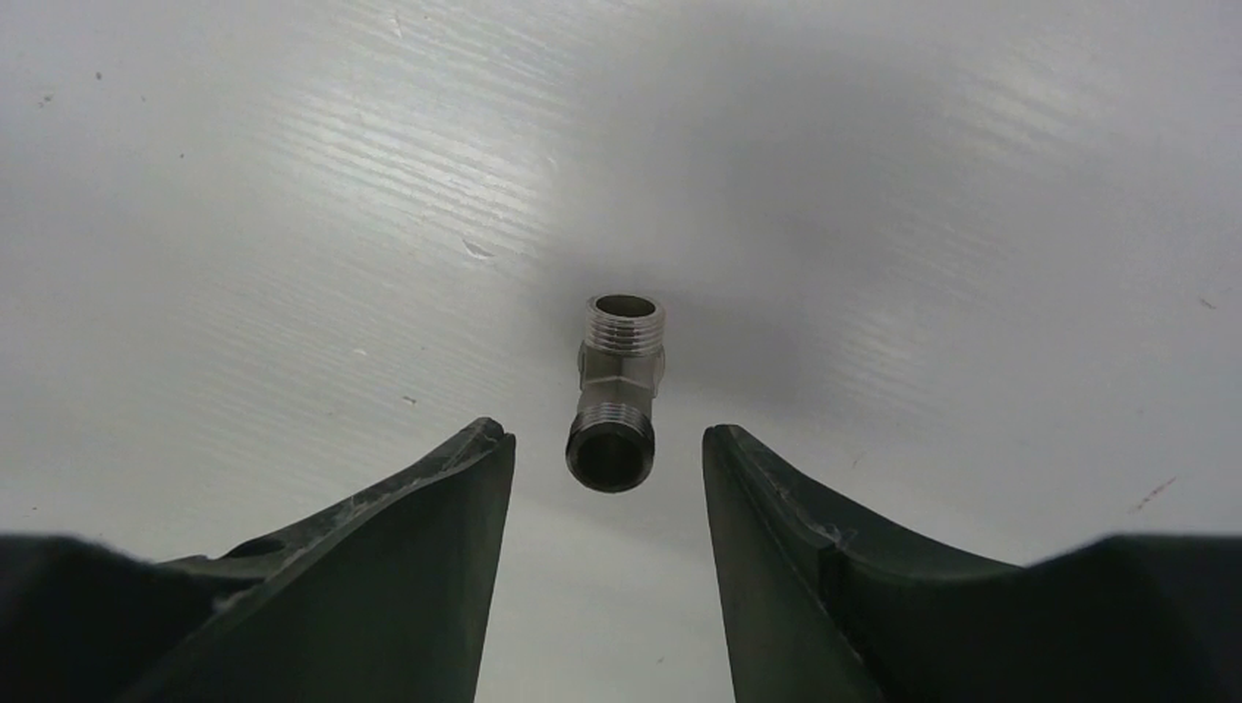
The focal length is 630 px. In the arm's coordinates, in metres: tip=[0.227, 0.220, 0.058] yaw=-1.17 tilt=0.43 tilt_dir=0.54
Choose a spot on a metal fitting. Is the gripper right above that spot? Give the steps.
Metal fitting: pixel (610, 450)
Spot straight below the gripper: (605, 426)
Error right in the picture ≈ 0.001 m
Error up in the picture ≈ -0.002 m
Picture right, in the arm's axes = (cos(yaw), sin(yaw)) = (cos(-1.17), sin(-1.17)) = (0.390, -0.921)
Picture up, in the arm's axes = (-sin(yaw), cos(yaw)) = (0.921, 0.390)
Move = error right × picture right + error up × picture up = 0.001 × (0.390, -0.921) + (-0.002) × (0.921, 0.390) = (-0.001, -0.002) m
New position = tip + move = (0.227, 0.220) + (-0.001, -0.002) = (0.226, 0.218) m
Distance to move = √((-0.001)² + (-0.002)²) = 0.002 m
Lined up (within 0.02 m)? 0.002 < 0.02, so yes
